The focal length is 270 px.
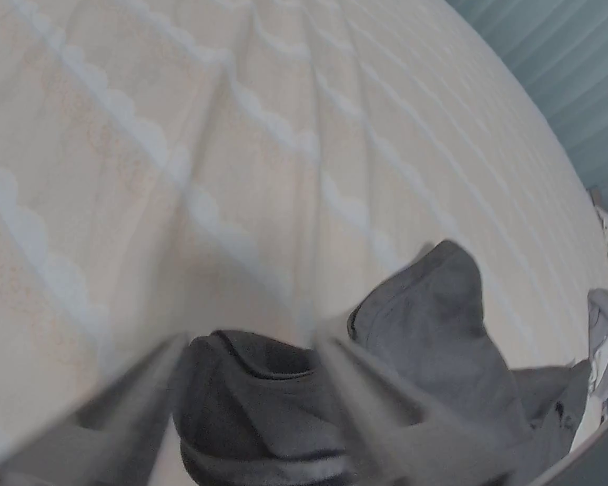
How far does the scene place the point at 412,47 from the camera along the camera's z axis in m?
0.324

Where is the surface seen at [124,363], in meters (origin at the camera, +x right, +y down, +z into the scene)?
(-0.070, 0.052, 0.093)

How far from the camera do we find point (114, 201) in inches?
4.08

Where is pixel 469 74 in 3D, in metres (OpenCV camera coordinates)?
(0.328, -0.297, 0.425)

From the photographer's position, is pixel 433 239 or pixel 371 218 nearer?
pixel 371 218

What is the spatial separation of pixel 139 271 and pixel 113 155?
0.059 metres

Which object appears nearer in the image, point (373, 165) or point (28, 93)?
point (28, 93)

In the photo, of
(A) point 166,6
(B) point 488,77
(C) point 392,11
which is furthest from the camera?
(B) point 488,77

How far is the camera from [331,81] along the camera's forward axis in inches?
7.88

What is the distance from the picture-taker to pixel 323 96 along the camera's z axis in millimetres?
189

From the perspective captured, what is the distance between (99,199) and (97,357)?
6.9 cm

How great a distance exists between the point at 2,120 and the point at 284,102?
17.2 cm

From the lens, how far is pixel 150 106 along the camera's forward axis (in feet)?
0.396

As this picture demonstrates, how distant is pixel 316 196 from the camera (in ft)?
0.526

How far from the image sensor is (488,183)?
0.295 meters

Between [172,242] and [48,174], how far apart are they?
7.0 cm

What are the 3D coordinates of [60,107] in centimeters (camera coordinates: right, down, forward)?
(-12.5, -6.8, 9.4)

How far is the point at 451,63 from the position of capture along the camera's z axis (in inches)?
15.35

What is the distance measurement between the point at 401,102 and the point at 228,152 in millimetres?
197

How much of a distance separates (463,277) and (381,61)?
23.0cm

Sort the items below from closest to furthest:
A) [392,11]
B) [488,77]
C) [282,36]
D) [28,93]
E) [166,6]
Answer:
[28,93]
[166,6]
[282,36]
[392,11]
[488,77]

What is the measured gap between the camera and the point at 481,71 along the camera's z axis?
49.3cm

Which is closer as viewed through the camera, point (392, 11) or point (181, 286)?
point (181, 286)
